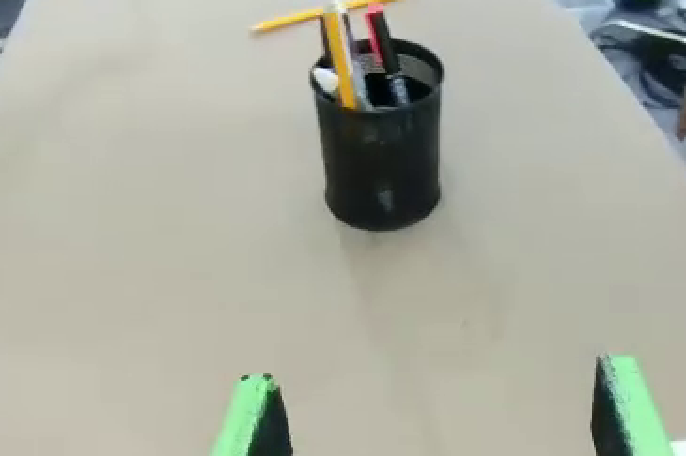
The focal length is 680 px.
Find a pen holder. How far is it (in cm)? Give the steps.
Position in the image: (380, 152)
Edges: (376, 60), (376, 229)
Span in pixels = 229 - 60 = 169 px
Physical span ~ 11.0 cm
Distance = focal length * physical span / span in pixels = 680 * 11.0 / 169 = 44.3 cm
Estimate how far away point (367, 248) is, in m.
0.436
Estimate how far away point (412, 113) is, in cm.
39.1
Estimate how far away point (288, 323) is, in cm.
39.6
